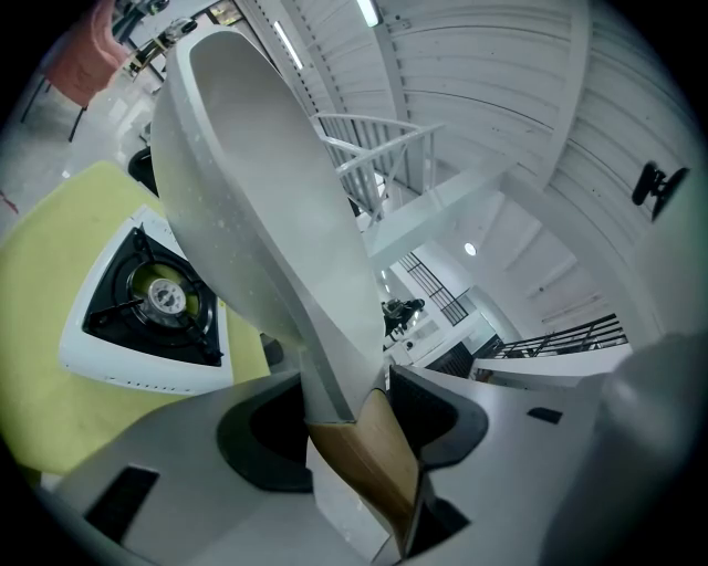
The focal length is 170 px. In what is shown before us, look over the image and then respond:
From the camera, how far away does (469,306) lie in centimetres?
602.8

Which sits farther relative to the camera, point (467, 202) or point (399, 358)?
point (399, 358)

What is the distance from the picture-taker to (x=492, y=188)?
3.537 ft

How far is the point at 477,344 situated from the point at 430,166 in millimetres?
7639

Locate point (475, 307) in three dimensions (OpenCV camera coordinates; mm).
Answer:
(5141, 967, 6075)

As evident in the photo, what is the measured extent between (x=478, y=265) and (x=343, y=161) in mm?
6883

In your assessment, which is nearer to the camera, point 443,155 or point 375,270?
point 375,270

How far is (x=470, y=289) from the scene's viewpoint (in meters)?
6.350

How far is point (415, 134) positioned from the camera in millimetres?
733

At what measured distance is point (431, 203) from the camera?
1.041m

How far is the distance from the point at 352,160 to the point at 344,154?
419 millimetres

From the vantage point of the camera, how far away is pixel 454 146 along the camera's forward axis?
135.1 centimetres

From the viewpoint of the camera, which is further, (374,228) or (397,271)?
(397,271)

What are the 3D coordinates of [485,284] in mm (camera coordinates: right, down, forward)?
(5268, -11, 5639)

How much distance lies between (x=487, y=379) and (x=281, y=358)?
466.6 centimetres

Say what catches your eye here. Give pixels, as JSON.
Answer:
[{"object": "wooden handle", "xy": [372, 464]}, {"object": "pan", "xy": [253, 188]}, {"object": "white single-burner stove", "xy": [143, 304]}]

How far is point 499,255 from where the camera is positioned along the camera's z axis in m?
4.746

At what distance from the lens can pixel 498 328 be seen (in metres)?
5.728
